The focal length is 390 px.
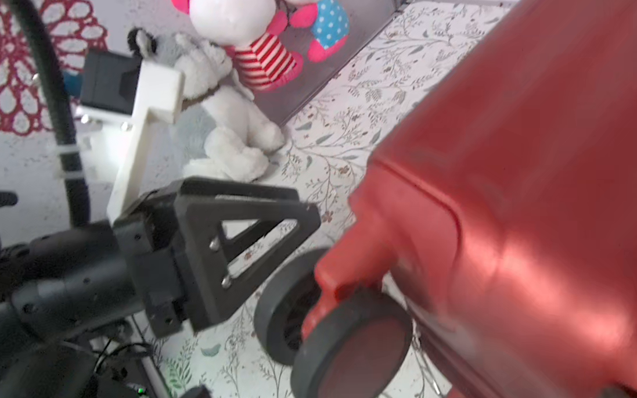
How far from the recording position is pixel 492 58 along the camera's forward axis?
0.152 metres

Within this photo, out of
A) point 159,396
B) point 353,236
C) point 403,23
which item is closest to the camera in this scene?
point 353,236

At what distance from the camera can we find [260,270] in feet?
0.819

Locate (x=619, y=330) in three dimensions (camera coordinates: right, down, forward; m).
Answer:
(0.075, 0.031, 0.084)

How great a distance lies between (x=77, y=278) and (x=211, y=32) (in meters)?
0.480

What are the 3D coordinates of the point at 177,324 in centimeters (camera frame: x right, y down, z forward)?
(-7.5, 6.6, 24.5)

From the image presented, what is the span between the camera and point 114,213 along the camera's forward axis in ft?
0.823

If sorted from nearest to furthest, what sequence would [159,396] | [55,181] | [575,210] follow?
[575,210] → [159,396] → [55,181]

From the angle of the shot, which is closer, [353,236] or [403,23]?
[353,236]

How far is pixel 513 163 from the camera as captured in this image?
122mm

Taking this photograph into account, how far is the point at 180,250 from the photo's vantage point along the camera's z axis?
0.238 meters

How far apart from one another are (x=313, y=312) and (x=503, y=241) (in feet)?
0.283

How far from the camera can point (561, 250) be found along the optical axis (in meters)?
0.100

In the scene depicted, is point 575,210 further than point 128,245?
No

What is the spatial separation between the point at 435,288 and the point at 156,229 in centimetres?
17.2

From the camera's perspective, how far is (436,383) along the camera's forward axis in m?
0.329

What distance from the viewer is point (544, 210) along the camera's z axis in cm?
10.8

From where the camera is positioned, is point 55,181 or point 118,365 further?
point 55,181

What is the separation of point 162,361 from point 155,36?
1.292 feet

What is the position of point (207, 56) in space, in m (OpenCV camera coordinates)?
(-0.152, -0.195, 0.615)

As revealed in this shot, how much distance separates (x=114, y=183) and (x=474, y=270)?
21.2cm

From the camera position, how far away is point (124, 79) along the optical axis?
0.800 feet

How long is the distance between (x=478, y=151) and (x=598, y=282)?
5.8 centimetres
